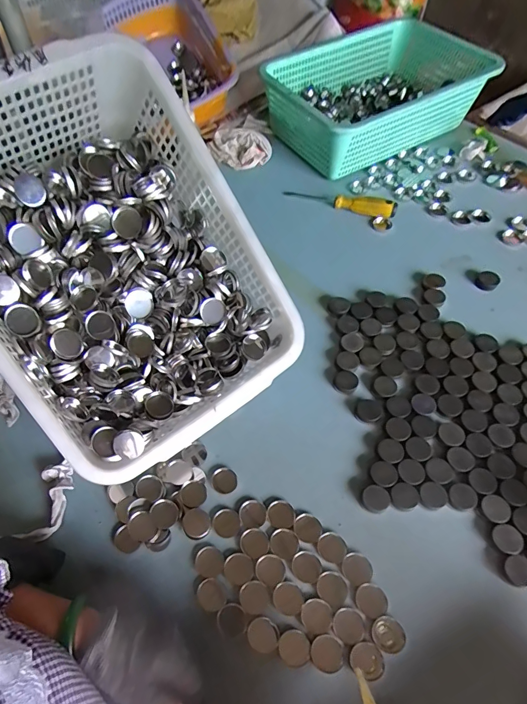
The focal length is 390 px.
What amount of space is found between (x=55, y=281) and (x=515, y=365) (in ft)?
2.104

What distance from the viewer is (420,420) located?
545mm

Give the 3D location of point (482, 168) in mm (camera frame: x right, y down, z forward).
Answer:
(422, -345, 894)

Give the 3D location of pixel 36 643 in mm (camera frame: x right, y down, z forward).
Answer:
(-157, 202, 221)

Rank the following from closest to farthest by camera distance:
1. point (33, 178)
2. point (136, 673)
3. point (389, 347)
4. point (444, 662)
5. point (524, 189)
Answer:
point (136, 673) → point (444, 662) → point (33, 178) → point (389, 347) → point (524, 189)

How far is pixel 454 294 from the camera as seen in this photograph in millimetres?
686

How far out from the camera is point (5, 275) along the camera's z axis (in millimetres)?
424

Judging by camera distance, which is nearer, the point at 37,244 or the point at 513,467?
the point at 37,244

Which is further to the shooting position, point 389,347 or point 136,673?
point 389,347

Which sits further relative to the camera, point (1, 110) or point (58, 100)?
point (58, 100)

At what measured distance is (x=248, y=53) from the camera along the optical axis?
1.025 m

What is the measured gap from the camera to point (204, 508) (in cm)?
45.3

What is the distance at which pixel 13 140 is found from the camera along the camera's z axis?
46.3 centimetres

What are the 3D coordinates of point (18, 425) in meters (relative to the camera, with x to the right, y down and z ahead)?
(-0.357, 0.109, 0.508)

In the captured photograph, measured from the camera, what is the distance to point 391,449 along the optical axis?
515 millimetres

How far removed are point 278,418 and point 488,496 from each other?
0.273 metres

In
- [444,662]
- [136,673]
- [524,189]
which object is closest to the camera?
[136,673]

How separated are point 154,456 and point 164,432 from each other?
38mm

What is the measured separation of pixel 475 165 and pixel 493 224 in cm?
17.0

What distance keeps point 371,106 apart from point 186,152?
2.142 feet

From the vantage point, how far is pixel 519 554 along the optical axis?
0.449 metres

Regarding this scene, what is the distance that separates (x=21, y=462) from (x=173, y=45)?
99.1cm

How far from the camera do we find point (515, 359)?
2.014 ft
